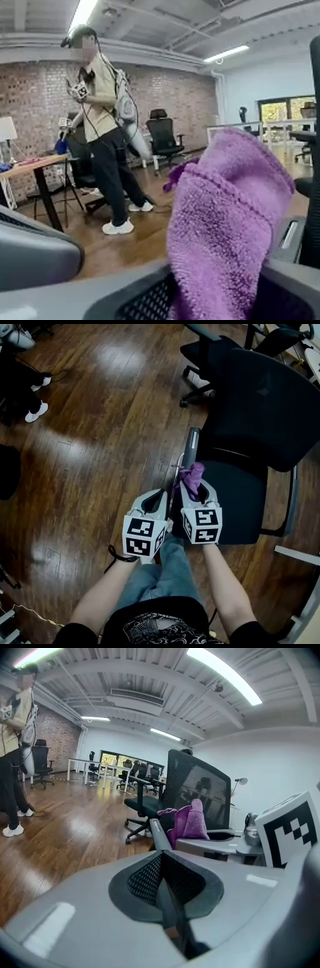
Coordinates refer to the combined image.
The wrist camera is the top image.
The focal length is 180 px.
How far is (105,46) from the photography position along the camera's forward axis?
329.1 centimetres

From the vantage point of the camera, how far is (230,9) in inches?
89.03

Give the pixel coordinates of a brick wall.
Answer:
[38,110]

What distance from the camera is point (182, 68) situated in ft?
15.305

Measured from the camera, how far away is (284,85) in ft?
12.426

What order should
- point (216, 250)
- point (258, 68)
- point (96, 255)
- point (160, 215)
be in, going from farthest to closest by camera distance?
point (258, 68), point (160, 215), point (96, 255), point (216, 250)

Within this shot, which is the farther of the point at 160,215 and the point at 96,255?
the point at 160,215

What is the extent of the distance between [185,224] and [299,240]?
0.198 meters

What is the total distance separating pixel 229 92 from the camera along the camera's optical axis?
5.115m

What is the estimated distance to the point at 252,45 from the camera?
3877 mm

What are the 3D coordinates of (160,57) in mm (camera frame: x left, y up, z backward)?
(81, 2376, -4077)

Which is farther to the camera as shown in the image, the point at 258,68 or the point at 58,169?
the point at 258,68

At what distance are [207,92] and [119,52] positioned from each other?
9.487 ft

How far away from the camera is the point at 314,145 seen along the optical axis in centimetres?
57.5

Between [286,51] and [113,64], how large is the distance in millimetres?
3893

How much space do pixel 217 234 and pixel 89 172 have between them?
81.36 inches

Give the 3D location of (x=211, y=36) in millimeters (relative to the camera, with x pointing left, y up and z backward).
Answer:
(-915, 2561, -3304)

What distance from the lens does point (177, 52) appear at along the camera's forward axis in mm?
4049
